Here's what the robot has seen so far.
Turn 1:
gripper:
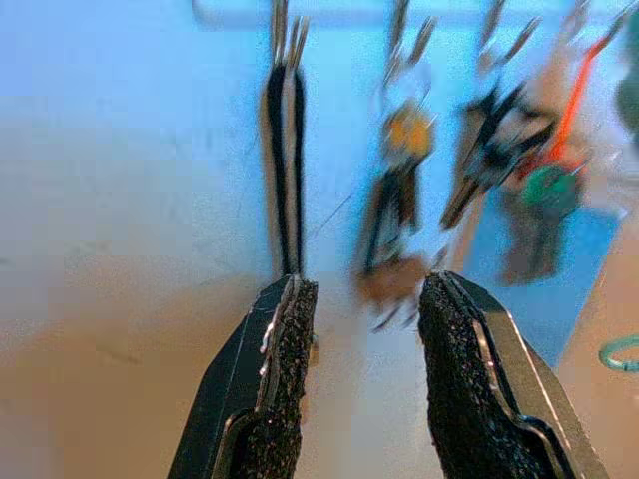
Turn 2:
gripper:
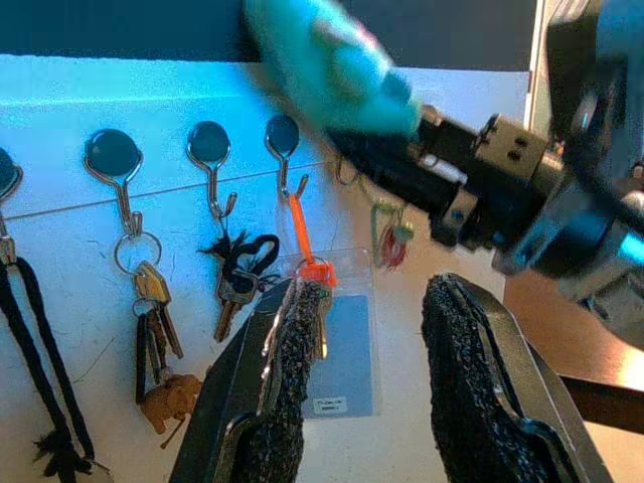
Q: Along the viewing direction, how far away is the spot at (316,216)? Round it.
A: ~0.24 m
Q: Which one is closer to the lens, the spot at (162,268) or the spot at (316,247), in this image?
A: the spot at (162,268)
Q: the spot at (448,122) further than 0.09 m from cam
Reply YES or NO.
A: YES
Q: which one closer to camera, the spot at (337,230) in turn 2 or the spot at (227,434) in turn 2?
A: the spot at (227,434) in turn 2
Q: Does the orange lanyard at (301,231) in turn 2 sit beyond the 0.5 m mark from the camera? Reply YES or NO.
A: NO
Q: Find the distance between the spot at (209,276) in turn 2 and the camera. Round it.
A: ~0.19 m
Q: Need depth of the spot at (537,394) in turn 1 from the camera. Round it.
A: ~0.07 m
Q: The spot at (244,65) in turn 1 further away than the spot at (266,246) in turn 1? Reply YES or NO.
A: NO
